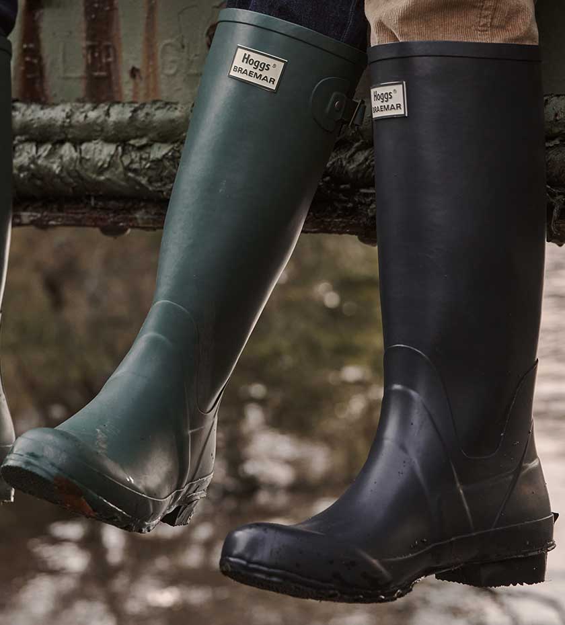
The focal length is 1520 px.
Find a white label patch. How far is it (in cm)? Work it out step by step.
Location: (257, 68)
Edge pixels: (233, 60), (280, 76)
Apparent span = √((280 − 233)² + (76 − 60)²) = 50 px
True span ≈ 4.0 cm
Depth = focal length × true span ÷ apparent span = 1520 × 4.0 ÷ 50 = 121.6 cm
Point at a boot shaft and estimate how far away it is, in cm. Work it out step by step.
Location: (461, 220)
Edge pixels: (448, 42), (478, 455)
Apparent span = √((478 − 448)² + (455 − 42)²) = 414 px
True span ≈ 30.5 cm
Depth = focal length × true span ÷ apparent span = 1520 × 30.5 ÷ 414 = 112.0 cm
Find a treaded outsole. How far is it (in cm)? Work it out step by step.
Location: (368, 596)
Edge pixels: (225, 574), (543, 574)
Apparent span = 543 − 225 = 318 px
True span ≈ 22.2 cm
Depth = focal length × true span ÷ apparent span = 1520 × 22.2 ÷ 318 = 106.1 cm
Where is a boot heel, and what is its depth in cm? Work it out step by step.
Location: (499, 572)
Edge pixels: (437, 578), (545, 568)
Apparent span = √((545 − 437)² + (578 − 568)²) = 108 px
True span ≈ 8.1 cm
Depth = focal length × true span ÷ apparent span = 1520 × 8.1 ÷ 108 = 114.0 cm
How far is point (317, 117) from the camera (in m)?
1.21
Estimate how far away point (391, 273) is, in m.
1.14
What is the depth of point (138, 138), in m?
1.55
